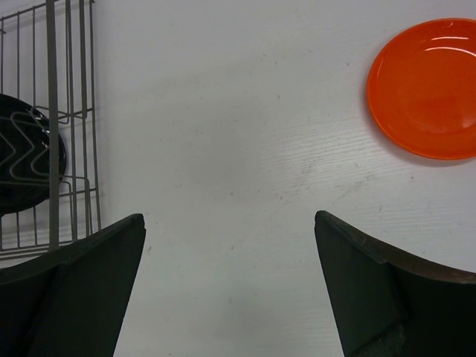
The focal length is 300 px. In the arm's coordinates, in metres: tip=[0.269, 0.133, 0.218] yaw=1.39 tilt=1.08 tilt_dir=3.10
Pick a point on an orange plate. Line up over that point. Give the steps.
Orange plate: pixel (426, 87)
Spot straight below the gripper: (279, 228)
Gap right in the image ≈ 0.163 m
Gap up in the image ≈ 0.145 m
Image right, in the arm's axes = (cos(yaw), sin(yaw)) = (cos(1.39), sin(1.39)) = (0.180, 0.984)
Image up, in the arm's axes = (-sin(yaw), cos(yaw)) = (-0.984, 0.180)
Move = gap right × image right + gap up × image up = 0.163 × (0.180, 0.984) + 0.145 × (-0.984, 0.180) = (-0.113, 0.186) m
New position = tip + move = (0.269, 0.133) + (-0.113, 0.186) = (0.156, 0.319) m
Distance to move = √((-0.113)² + 0.186²) = 0.218 m
Already lined up (within 0.02 m)? 0.218 ≥ 0.02, so no
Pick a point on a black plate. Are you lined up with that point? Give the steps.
Black plate: pixel (26, 160)
Spot straight below the gripper: (279, 228)
Gap right in the image ≈ -0.288 m
Gap up in the image ≈ 0.083 m
Image right, in the arm's axes = (cos(yaw), sin(yaw)) = (cos(1.39), sin(1.39)) = (0.180, 0.984)
Image up, in the arm's axes = (-sin(yaw), cos(yaw)) = (-0.984, 0.180)
Move = gap right × image right + gap up × image up = -0.288 × (0.180, 0.984) + 0.083 × (-0.984, 0.180) = (-0.134, -0.268) m
New position = tip + move = (0.269, 0.133) + (-0.134, -0.268) = (0.135, -0.135) m
Distance to move = √((-0.134)² + (-0.268)²) = 0.300 m
Lined up (within 0.02 m)? 0.300 ≥ 0.02, so no
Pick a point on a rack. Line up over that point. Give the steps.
Rack: pixel (70, 112)
Spot straight below the gripper: (279, 228)
Gap right in the image ≈ -0.296 m
Gap up in the image ≈ 0.171 m
Image right, in the arm's axes = (cos(yaw), sin(yaw)) = (cos(1.39), sin(1.39)) = (0.180, 0.984)
Image up, in the arm's axes = (-sin(yaw), cos(yaw)) = (-0.984, 0.180)
Move = gap right × image right + gap up × image up = -0.296 × (0.180, 0.984) + 0.171 × (-0.984, 0.180) = (-0.222, -0.260) m
New position = tip + move = (0.269, 0.133) + (-0.222, -0.260) = (0.047, -0.127) m
Distance to move = √((-0.222)² + (-0.260)²) = 0.342 m
Already lined up (within 0.02 m)? 0.342 ≥ 0.02, so no
